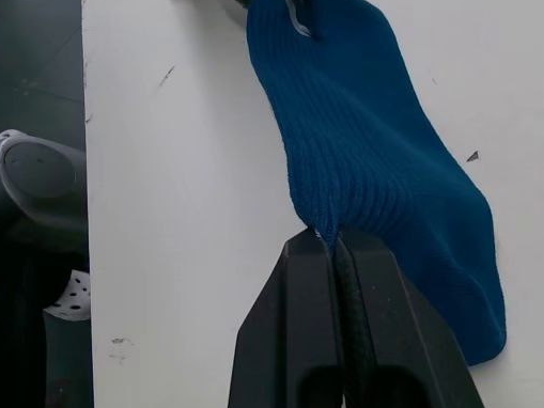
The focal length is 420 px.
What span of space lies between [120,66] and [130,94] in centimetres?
2.3

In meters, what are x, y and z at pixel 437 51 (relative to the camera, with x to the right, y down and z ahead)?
(0.082, -0.075, 0.199)

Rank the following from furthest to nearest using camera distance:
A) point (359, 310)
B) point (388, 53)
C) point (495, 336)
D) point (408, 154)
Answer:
point (388, 53) → point (408, 154) → point (495, 336) → point (359, 310)

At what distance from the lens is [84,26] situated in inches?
9.61

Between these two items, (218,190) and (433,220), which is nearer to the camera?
(433,220)

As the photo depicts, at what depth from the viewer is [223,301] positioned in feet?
0.506

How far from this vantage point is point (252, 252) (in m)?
0.161

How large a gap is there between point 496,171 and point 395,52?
71mm

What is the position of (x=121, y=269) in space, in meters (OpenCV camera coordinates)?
(-0.059, 0.026, 0.166)

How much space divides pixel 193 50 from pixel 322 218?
0.518ft

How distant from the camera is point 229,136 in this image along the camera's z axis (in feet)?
0.619

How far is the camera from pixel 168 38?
229 mm

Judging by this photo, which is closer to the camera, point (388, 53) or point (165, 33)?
point (388, 53)

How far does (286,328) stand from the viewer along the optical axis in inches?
2.50

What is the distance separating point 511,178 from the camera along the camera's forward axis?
0.163 meters

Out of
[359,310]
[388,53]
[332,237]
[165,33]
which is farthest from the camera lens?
[165,33]

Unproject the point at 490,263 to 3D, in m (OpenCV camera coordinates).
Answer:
(0.076, 0.021, 0.142)

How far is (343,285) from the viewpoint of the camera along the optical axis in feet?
0.246

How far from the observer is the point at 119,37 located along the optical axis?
0.770 feet

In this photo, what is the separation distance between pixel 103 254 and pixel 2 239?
0.203 m

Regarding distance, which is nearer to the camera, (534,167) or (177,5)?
(534,167)

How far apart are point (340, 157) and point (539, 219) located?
0.283 ft

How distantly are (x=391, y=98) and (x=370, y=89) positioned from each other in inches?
0.41
